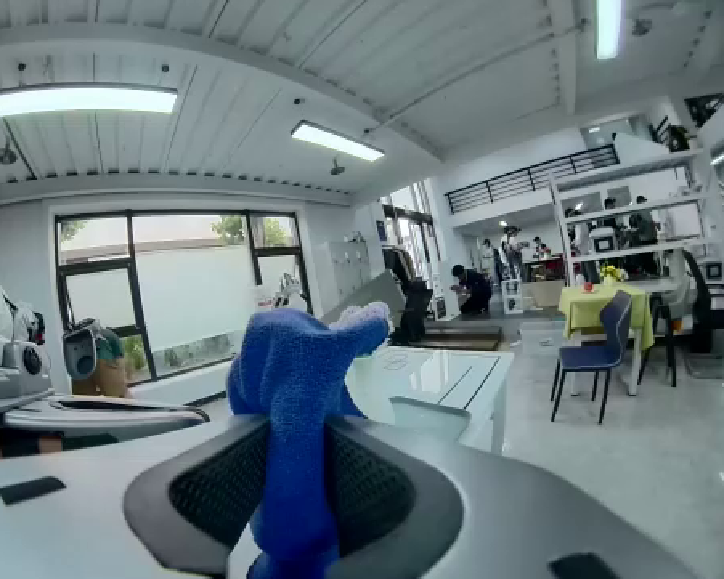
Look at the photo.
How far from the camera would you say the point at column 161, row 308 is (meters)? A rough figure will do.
2.35 m
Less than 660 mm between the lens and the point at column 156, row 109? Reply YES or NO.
NO
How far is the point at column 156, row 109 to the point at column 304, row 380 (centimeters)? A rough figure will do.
202 cm
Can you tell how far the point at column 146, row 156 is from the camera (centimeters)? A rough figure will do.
176 cm
